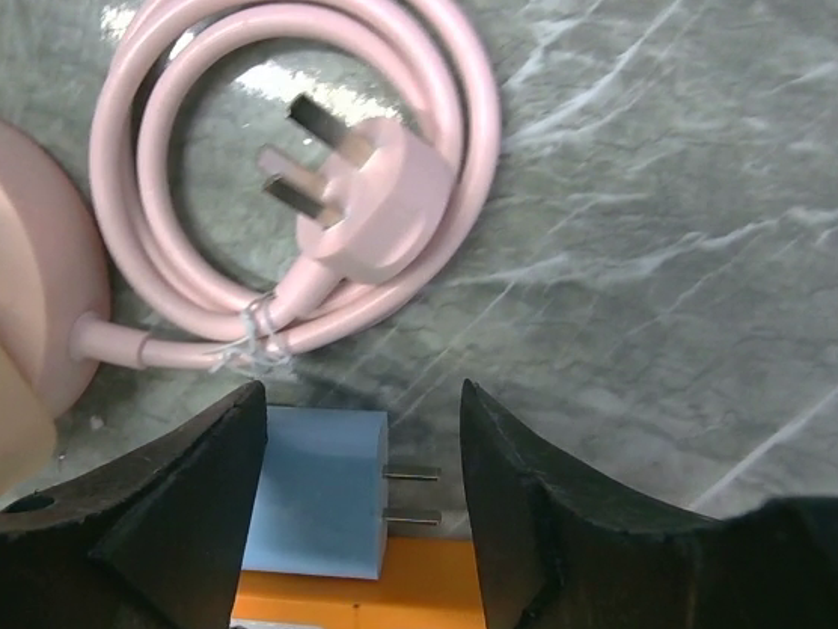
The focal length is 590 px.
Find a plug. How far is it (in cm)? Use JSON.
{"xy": [371, 208], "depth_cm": 12.4}
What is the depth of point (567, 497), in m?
0.079
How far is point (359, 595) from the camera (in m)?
0.152
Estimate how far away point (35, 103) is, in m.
0.163
